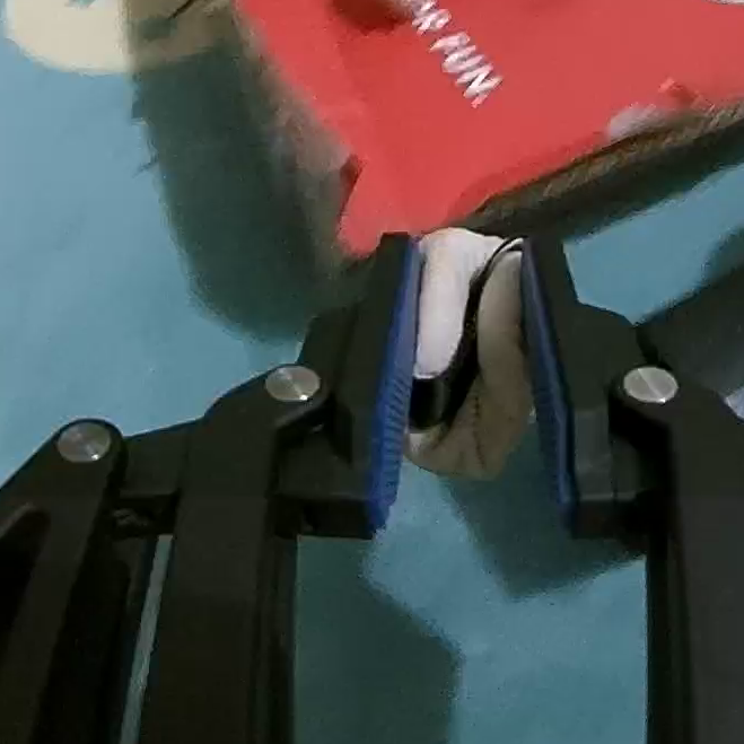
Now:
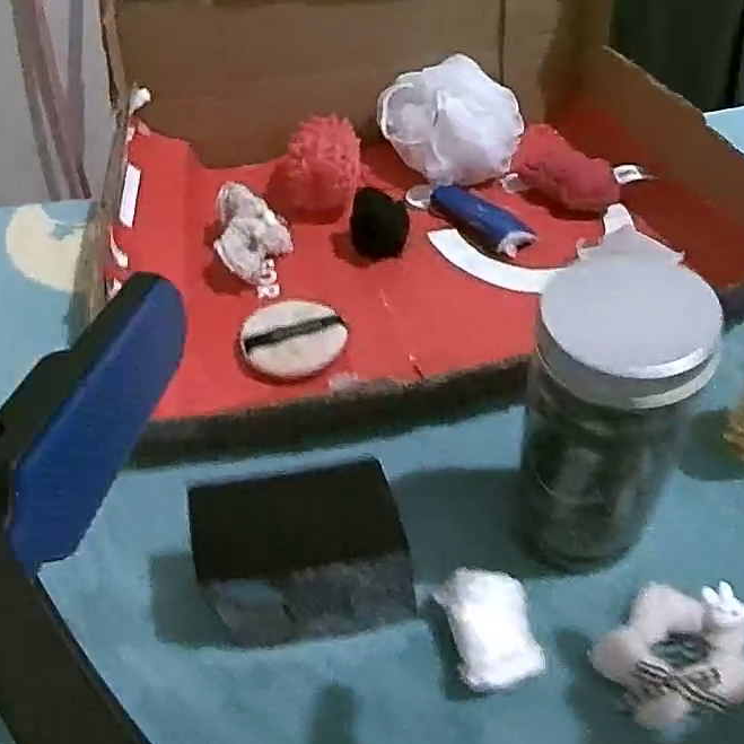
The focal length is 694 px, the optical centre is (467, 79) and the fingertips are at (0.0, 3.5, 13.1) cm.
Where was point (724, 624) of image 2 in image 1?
out of view
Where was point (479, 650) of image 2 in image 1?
out of view
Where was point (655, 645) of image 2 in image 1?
out of view
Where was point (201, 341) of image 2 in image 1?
[381, 93]
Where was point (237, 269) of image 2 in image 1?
out of view
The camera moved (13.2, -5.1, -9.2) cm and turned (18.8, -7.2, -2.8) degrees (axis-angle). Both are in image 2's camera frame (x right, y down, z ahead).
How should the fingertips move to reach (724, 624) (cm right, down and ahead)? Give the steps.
In image 1: out of view, so can't triangulate
Estimated depth ≈ 17.7 cm
Right of the camera ≈ 9.1 cm
Down from the camera ≈ 19.4 cm
From the fingertips = (right, down, depth) − fingertips = (9.1, 19.4, 17.7) − (0.0, 3.5, 13.1) = (9.1, 15.9, 4.6) cm
Between the fingers? no
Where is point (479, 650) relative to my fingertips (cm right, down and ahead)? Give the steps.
In image 1: out of view, so can't triangulate
Estimated depth ≈ 17.5 cm
Right of the camera ≈ 0.4 cm
Down from the camera ≈ 19.3 cm
From the fingertips = (right, down, depth) − fingertips = (0.4, 19.3, 17.5) − (0.0, 3.5, 13.1) = (0.4, 15.8, 4.4) cm
Between the fingers? no
